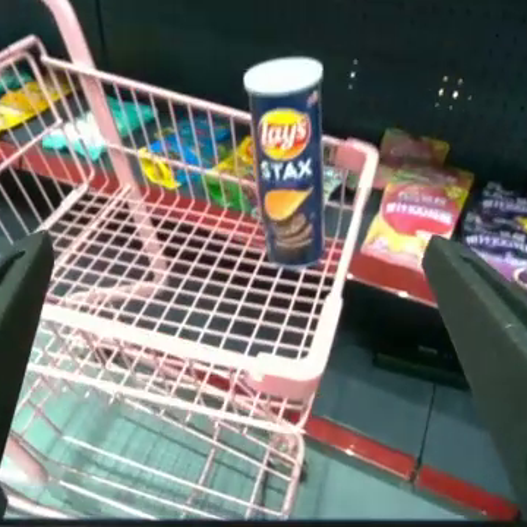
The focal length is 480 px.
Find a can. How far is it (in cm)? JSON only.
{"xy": [286, 161], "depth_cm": 44.7}
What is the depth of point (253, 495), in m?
0.912
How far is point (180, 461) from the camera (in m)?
0.994
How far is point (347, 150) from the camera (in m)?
0.497
